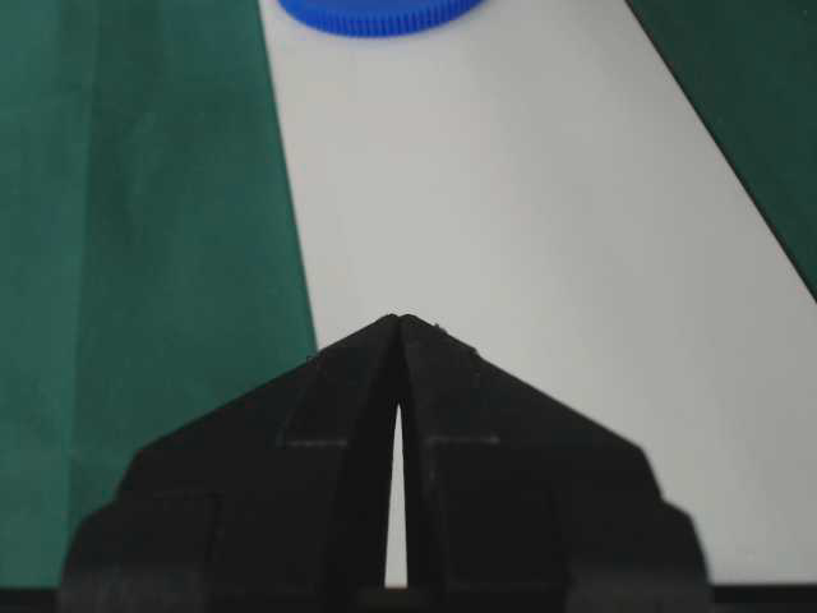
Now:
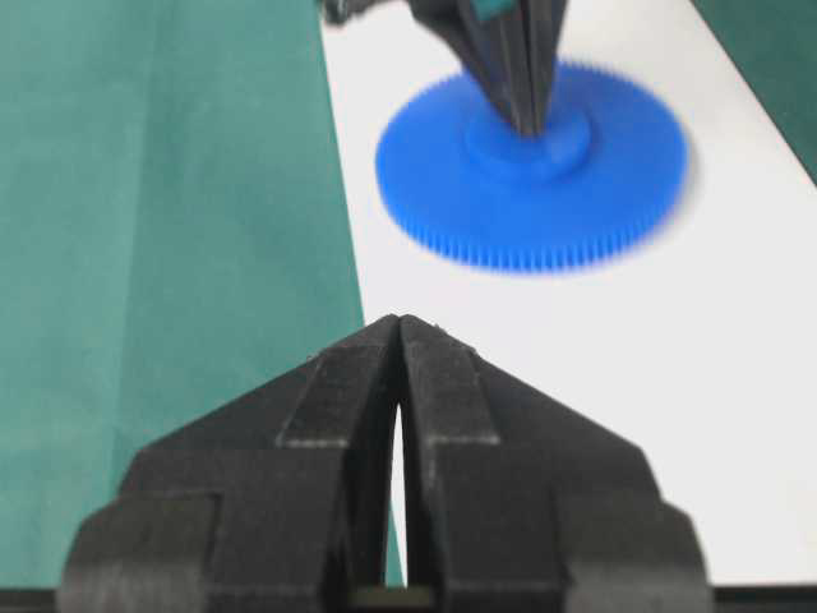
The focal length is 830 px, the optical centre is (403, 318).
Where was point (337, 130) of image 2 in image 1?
[285, 146]
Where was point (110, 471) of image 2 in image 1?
[67, 502]
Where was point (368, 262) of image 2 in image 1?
[320, 282]
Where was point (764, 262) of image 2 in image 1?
[705, 274]
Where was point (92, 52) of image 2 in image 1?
[32, 65]
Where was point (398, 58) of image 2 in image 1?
[345, 70]
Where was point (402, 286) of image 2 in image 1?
[355, 306]
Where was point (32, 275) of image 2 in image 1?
out of view
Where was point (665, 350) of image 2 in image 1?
[613, 365]
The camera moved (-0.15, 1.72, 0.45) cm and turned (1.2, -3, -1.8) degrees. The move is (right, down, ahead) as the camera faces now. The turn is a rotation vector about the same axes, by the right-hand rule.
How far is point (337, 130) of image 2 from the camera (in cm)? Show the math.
Same point in image 1: (285, 146)
Lens distortion: small
Without the rotation = (285, 146) rotated by (-1.2, 3, 1.8) degrees = (335, 162)
Shift in y = 162 − 130 = 32 px
Pixels from centre = 162 − 318 = -156 px
Depth = (focal length × move down − pixels from centre × move ahead) / shift = (830 × 1.72 − (-156) × 0.45) / 32 = (1427.6 − (-70.2)) / 32 = 1497.8 / 32 = 46.8 cm
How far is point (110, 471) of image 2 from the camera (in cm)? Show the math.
Same point in image 1: (67, 502)
Lens distortion: small
Without the rotation = (67, 502) rotated by (-1.2, 3, 1.8) degrees = (109, 507)
Shift in y = 507 − 471 = 36 px
Pixels from centre = 507 − 318 = 189 px
Depth = (focal length × move down − pixels from centre × move ahead) / shift = (830 × 1.72 − 189 × 0.45) / 36 = (1427.6 − 85.05) / 36 = 1342.55 / 36 = 37.3 cm
